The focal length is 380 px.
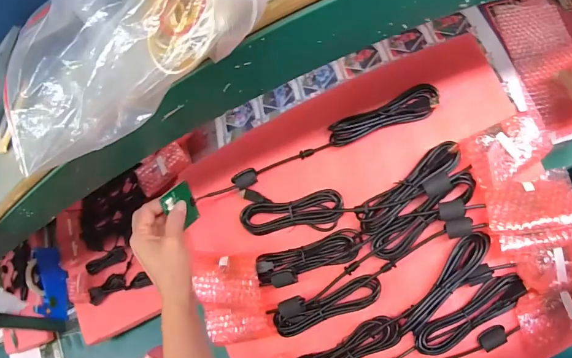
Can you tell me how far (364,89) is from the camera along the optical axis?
47.4 cm

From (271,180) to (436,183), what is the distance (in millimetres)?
225

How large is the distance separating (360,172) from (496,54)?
35.2 centimetres

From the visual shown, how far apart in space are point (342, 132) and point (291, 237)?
149 millimetres

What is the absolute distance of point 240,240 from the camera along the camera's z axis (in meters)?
0.528

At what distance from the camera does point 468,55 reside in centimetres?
43.3

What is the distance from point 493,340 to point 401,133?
273mm

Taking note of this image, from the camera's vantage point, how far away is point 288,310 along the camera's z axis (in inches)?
17.61

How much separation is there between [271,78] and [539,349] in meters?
0.396

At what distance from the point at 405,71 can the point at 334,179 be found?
0.168m

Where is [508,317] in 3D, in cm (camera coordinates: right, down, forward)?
(24.3, 16.4, 35.4)

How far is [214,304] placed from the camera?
0.508 metres

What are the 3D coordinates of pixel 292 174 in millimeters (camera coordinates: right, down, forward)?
(9, -6, 503)

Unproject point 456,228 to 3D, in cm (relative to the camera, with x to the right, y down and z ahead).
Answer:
(18.7, 5.7, 38.5)

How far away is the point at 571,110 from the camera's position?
0.473 m

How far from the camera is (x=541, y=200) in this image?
1.167 feet

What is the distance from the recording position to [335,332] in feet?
1.477

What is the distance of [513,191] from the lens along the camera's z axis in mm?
374
